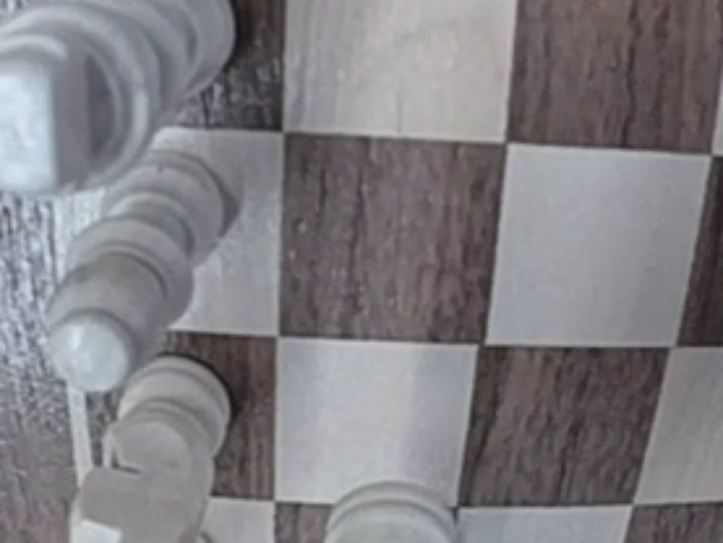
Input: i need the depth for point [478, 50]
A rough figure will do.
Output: About 11 cm.
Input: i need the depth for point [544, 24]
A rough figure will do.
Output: About 11 cm.
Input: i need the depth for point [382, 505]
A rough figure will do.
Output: About 10 cm.
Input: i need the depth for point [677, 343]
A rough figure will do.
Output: About 13 cm.
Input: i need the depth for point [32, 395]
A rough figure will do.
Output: About 13 cm.
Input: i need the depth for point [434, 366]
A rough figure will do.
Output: About 13 cm.
